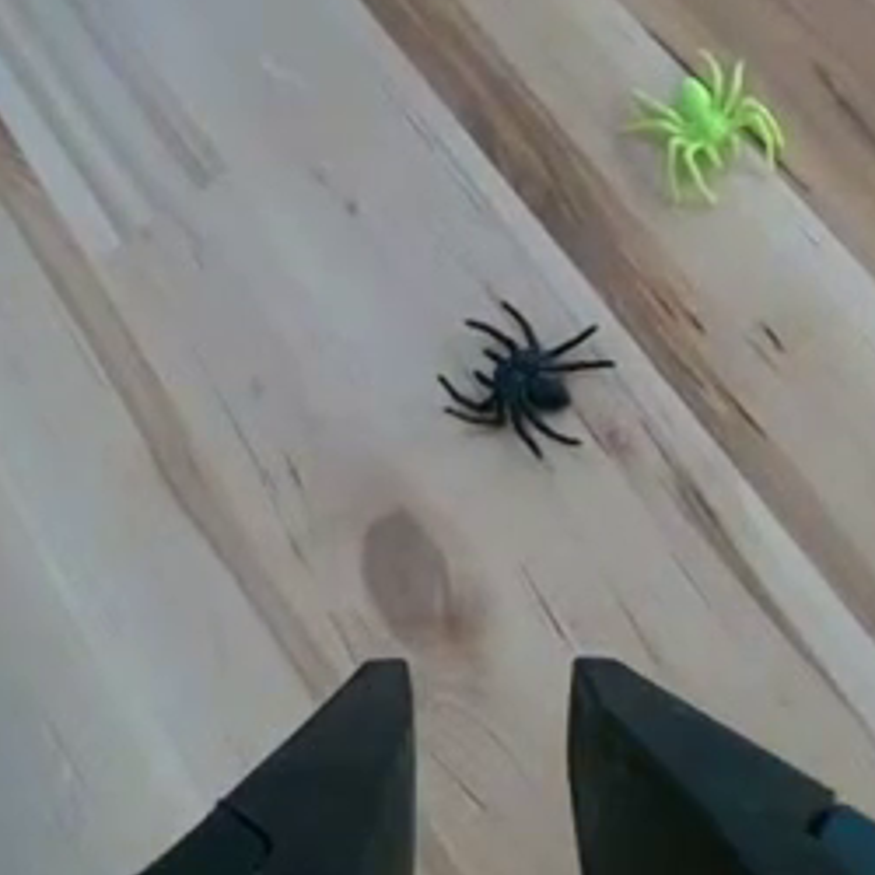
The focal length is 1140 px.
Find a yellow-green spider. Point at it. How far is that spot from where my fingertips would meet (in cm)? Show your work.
Where the fingertips would meet: at (505, 705), depth: about 10.9 cm
Yellow-green spider: at (708, 120), depth: about 23.6 cm
Ahead = object depth - fingertip depth = 23.6 - 10.9 = 12.7 cm
Right of the fingertips: about 5.5 cm
Down from the fingertips: about -10.0 cm
Straight-line distance = sqrt(ahead^2 + right^2 + down^2) = sqrt(12.7^2 + 5.5^2 + (-10.0)^2) = 17.1 cm
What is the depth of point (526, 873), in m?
0.21
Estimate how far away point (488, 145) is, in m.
0.25
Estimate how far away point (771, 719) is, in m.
0.21
